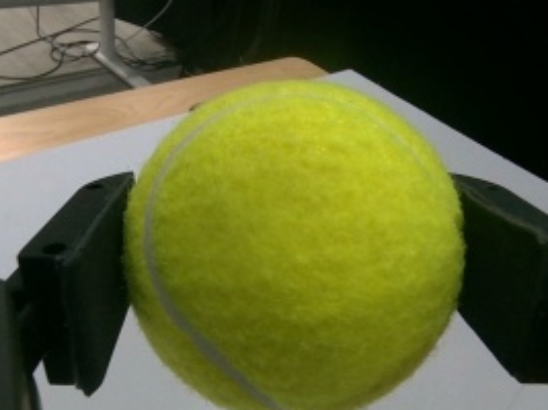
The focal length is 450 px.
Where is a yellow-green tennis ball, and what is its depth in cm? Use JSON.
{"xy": [296, 244], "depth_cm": 7.6}
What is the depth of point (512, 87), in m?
1.05
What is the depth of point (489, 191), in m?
0.10
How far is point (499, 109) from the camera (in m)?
1.09
